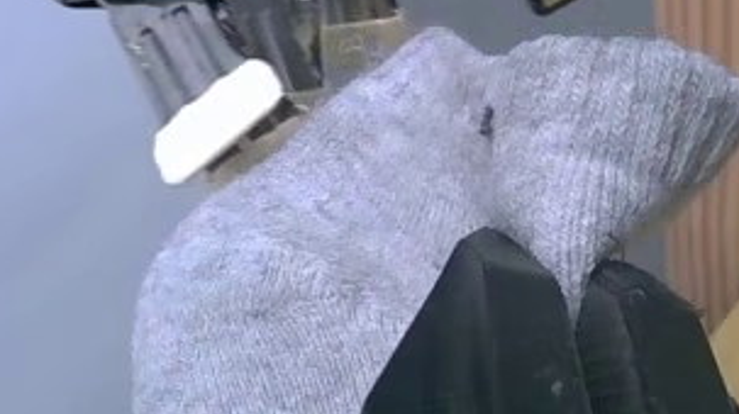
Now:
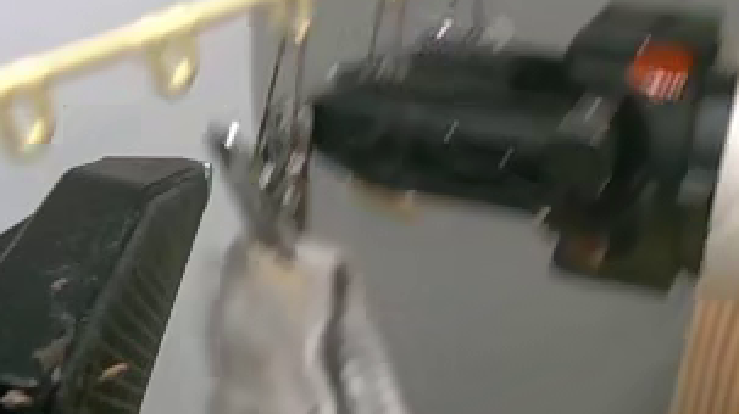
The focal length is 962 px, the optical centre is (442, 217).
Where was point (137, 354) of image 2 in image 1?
on the gripper
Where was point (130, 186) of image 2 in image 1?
on the gripper
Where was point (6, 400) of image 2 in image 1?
on the gripper
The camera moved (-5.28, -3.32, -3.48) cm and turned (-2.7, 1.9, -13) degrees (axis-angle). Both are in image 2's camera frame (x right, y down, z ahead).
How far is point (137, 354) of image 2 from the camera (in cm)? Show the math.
In image 1: it moves with the camera, so can't triangulate
Depth by eye ~ 8.0 cm
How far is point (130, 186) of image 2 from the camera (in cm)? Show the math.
In image 1: it moves with the camera, so can't triangulate
Depth by eye ~ 8.3 cm
